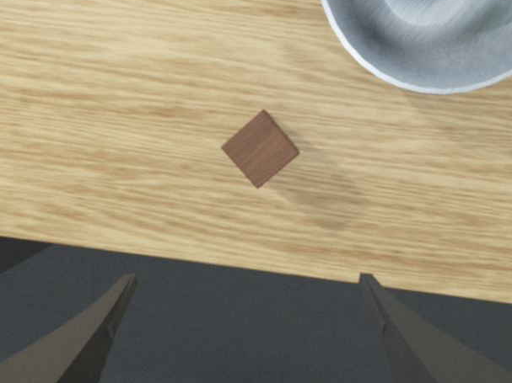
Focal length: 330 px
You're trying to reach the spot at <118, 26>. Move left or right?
Left, as far as I can tell.

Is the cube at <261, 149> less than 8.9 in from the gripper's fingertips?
yes

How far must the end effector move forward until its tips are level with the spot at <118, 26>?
0.192 m from the fingertips.

